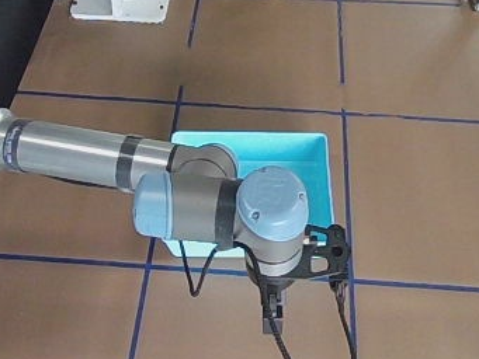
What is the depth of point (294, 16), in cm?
143.0
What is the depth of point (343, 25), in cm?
140.9
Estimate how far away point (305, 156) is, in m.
1.15
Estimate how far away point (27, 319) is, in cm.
96.7
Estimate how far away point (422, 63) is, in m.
1.33
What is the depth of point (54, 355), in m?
0.93
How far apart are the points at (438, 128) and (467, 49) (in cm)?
27.5
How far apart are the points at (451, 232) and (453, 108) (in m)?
0.33
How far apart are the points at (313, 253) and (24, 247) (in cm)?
66.4
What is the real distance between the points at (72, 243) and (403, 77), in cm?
86.7
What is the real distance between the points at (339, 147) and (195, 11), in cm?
56.9
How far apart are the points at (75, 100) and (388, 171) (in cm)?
75.8
